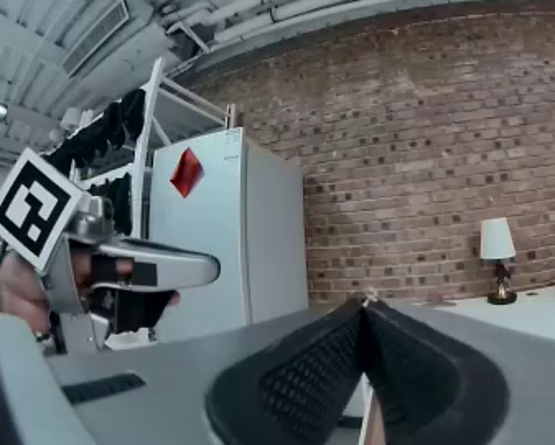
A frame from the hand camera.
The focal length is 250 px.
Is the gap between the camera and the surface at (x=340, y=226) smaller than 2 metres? Yes.
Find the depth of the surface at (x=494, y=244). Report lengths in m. Approximately 0.77 metres.
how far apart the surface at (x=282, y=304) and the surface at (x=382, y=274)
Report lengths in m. Approximately 0.52 metres.
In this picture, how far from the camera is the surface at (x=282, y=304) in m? Approximately 1.09 metres.
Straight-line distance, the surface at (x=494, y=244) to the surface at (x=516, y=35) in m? Approximately 1.28 metres.
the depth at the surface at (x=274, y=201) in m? Approximately 1.09 metres.
